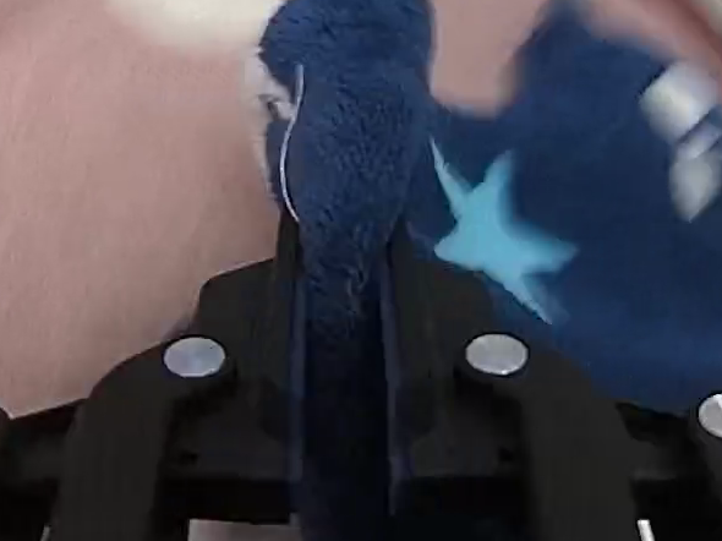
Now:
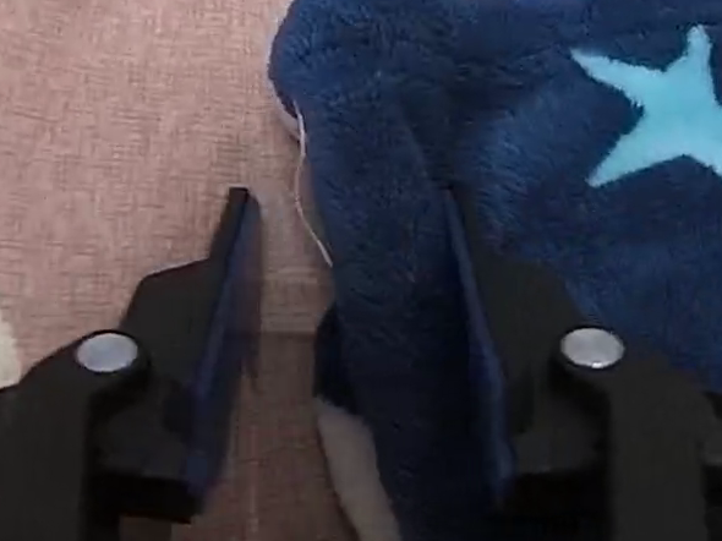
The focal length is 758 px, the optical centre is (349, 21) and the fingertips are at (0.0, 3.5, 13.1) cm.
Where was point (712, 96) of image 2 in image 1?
[514, 213]
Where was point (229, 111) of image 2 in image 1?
[64, 211]
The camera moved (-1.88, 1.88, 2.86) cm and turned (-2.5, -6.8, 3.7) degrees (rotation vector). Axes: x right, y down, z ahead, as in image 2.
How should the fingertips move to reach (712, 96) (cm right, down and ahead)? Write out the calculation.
Match in image 1: (514, 213)
Lens distortion: too large to triangulate
Depth: about 14.8 cm
Right of the camera: about 7.8 cm
Down from the camera: about 1.6 cm
Offset = (right, down, depth) - fingertips = (7.8, 1.6, 14.8) - (0.0, 3.5, 13.1) = (7.8, -1.9, 1.7) cm
Between the fingers? no
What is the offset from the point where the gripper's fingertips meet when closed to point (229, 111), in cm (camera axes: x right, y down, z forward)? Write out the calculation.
Match in image 1: (64, 211)
Lens distortion: too large to triangulate
Depth: about 13.9 cm
Right of the camera = (x - centre x) * depth / focal length = (229 - 349) * 13.9 / 758 = -2.2 cm
Down from the camera = (y - centre y) * depth / focal length = (111 - 21) * 13.9 / 758 = 1.7 cm
Offset = (right, down, depth) - fingertips = (-2.2, 1.7, 13.9) - (0.0, 3.5, 13.1) = (-2.2, -1.8, 0.8) cm
Between the fingers? maybe
